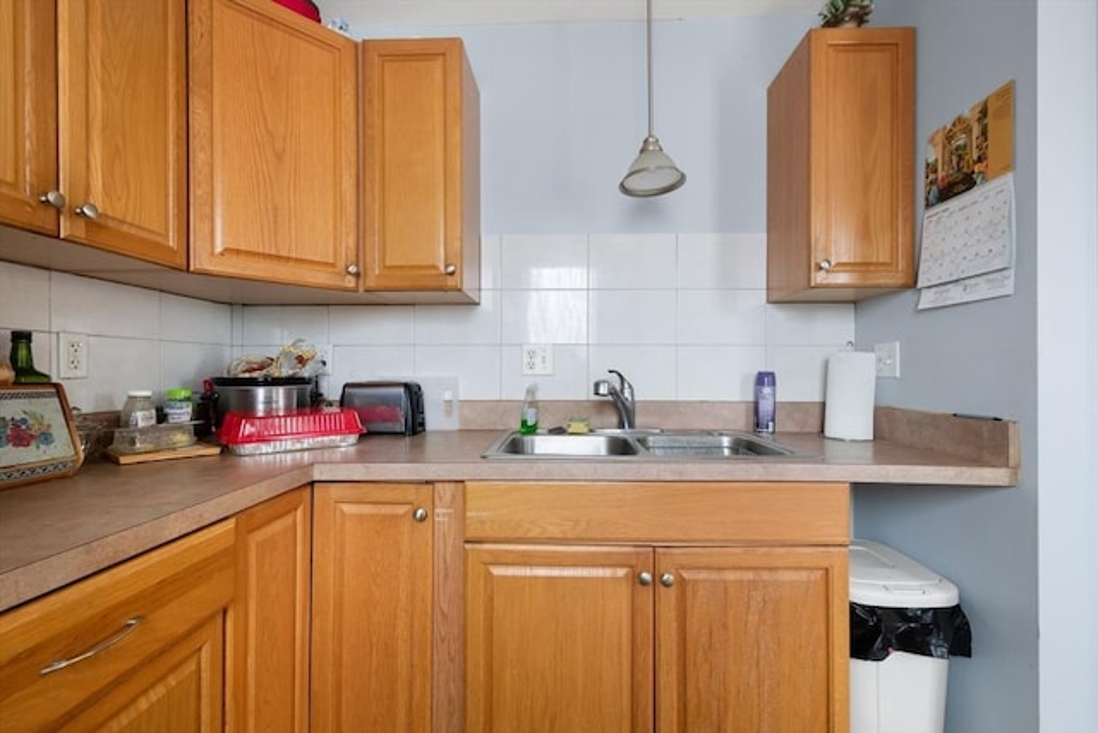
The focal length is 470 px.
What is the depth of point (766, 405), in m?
1.62
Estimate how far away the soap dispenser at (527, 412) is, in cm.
163.0
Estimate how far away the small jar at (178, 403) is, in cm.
122.4
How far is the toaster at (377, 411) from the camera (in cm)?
154.7
